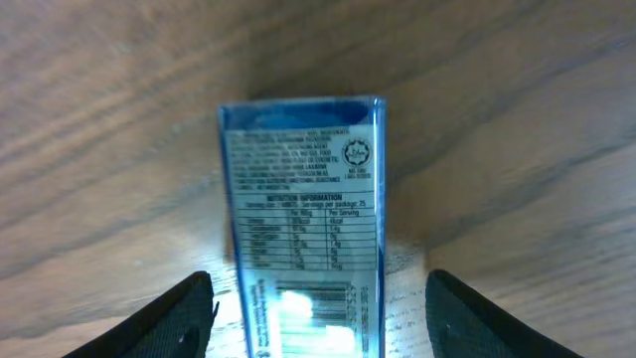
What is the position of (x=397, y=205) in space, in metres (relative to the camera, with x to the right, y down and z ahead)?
(0.025, 0.008, 0.097)

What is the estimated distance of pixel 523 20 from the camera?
0.268ft

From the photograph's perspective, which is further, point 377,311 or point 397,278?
point 397,278

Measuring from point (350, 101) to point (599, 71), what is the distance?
0.224ft

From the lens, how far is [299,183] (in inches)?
2.89

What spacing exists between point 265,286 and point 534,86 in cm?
8.8

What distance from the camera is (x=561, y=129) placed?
0.284 ft

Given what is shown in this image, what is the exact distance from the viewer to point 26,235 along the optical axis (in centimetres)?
11.4

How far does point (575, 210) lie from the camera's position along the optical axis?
0.091 meters

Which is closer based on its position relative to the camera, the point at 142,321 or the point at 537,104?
the point at 142,321

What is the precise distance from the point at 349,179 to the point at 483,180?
45mm

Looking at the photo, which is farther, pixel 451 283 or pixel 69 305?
pixel 69 305

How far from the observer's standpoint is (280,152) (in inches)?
2.84

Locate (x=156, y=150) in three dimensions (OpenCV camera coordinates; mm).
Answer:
(-50, -8, 101)

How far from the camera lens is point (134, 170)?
10.3 cm

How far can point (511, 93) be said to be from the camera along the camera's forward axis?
0.086 metres

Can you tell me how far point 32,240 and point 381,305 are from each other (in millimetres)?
122

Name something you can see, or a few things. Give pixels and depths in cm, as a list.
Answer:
- glossy blue rectangular packet (302, 219): 7.6 cm
